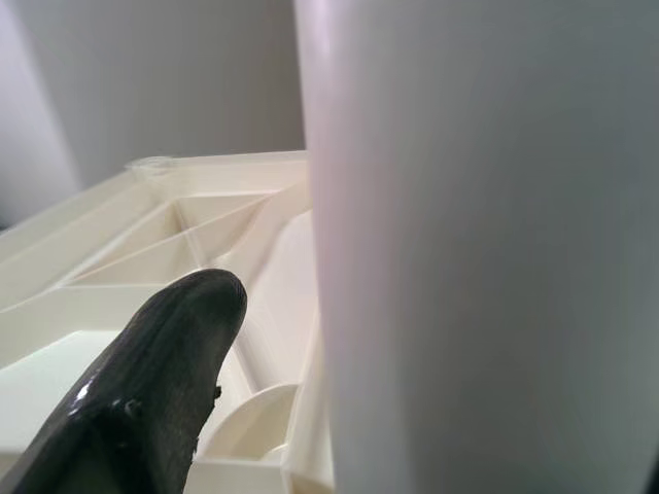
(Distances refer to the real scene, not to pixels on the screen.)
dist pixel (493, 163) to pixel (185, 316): 6.9 centimetres
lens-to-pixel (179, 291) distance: 8.3 centimetres
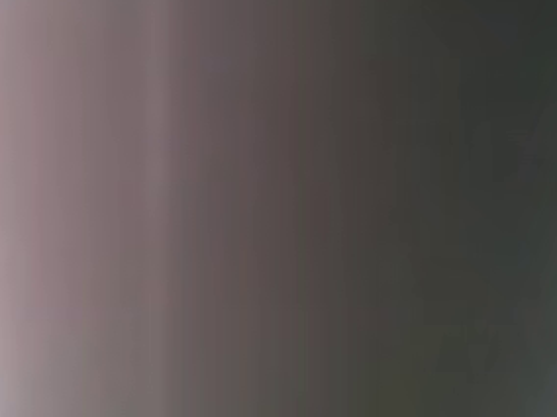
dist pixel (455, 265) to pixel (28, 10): 4.0 centimetres
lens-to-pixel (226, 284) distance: 5.2 centimetres
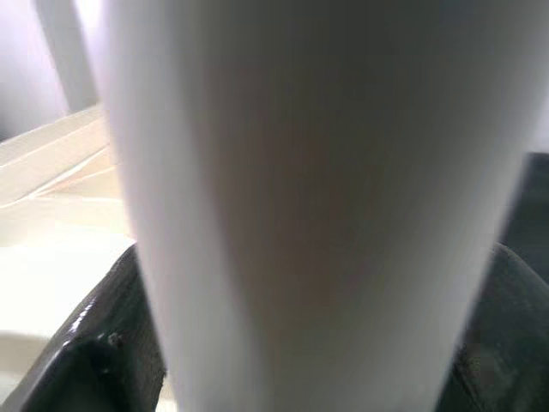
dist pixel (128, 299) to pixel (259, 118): 4.1 centimetres
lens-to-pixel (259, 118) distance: 4.0 centimetres
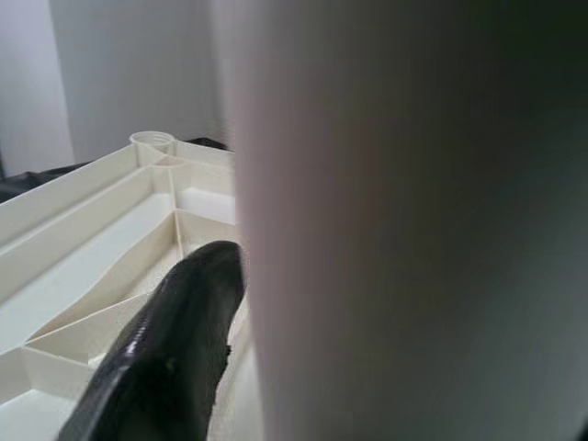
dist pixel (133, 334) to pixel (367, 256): 4.1 centimetres
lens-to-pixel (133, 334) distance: 6.2 centimetres
